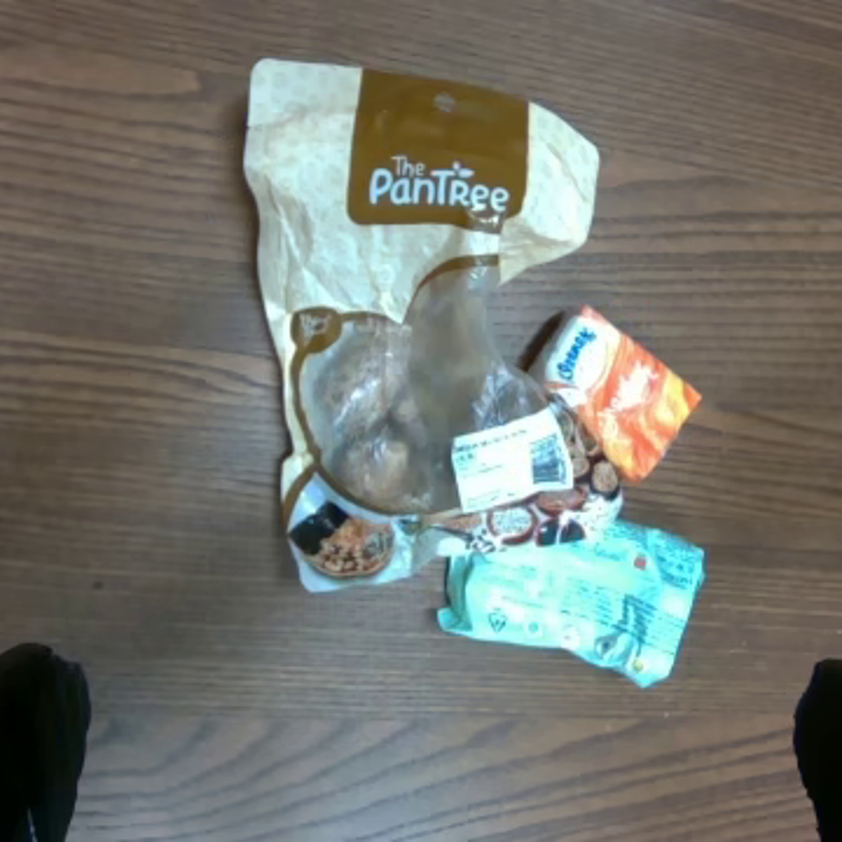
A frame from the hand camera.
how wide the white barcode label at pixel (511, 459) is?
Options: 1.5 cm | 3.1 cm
3.1 cm

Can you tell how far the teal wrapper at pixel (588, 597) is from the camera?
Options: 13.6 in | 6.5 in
13.6 in

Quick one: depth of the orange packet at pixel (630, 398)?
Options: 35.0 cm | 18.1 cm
35.0 cm

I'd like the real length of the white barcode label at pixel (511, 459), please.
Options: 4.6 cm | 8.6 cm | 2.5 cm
4.6 cm

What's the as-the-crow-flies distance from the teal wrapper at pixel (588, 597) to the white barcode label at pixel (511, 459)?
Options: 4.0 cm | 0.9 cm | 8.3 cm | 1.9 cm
8.3 cm

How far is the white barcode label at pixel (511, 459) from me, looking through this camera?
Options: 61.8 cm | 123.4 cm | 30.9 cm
30.9 cm

